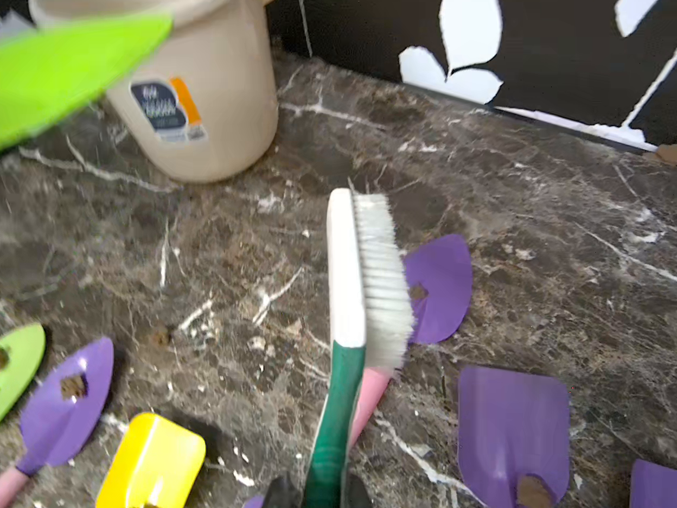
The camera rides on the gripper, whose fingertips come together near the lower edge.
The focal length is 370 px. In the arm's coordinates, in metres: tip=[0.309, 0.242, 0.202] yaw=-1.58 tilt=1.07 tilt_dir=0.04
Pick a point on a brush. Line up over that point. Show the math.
Brush: pixel (370, 310)
Where the gripper would land: (311, 492)
Error right in the picture ≈ 0.021 m
Error up in the picture ≈ 0.052 m
Picture right, in the arm's axes = (cos(yaw), sin(yaw)) = (cos(-1.58), sin(-1.58)) = (-0.009, -1.000)
Picture up, in the arm's axes = (-sin(yaw), cos(yaw)) = (1.000, -0.009)
Move = error right · picture right + error up · picture up = 0.021 · (-0.009, -1.000) + 0.052 · (1.000, -0.009) = (0.052, -0.021) m
New position = tip + move = (0.309, 0.242) + (0.052, -0.021) = (0.361, 0.221) m
Distance to move = √(0.052² + (-0.021)²) = 0.056 m
Lined up before moving (within 0.02 m)? 0.056 ≥ 0.02, so no
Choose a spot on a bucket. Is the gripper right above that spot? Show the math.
Bucket: pixel (197, 102)
Where the gripper would land: (311, 492)
Error right in the picture ≈ -0.112 m
Error up in the picture ≈ 0.303 m
Picture right, in the arm's axes = (cos(yaw), sin(yaw)) = (cos(-1.58), sin(-1.58)) = (-0.009, -1.000)
Picture up, in the arm's axes = (-sin(yaw), cos(yaw)) = (1.000, -0.009)
Move = error right · picture right + error up · picture up = -0.112 · (-0.009, -1.000) + 0.303 · (1.000, -0.009) = (0.304, 0.109) m
New position = tip + move = (0.309, 0.242) + (0.304, 0.109) = (0.613, 0.351) m
Distance to move = √(0.304² + 0.109²) = 0.323 m
Lined up (within 0.02 m)? 0.323 ≥ 0.02, so no
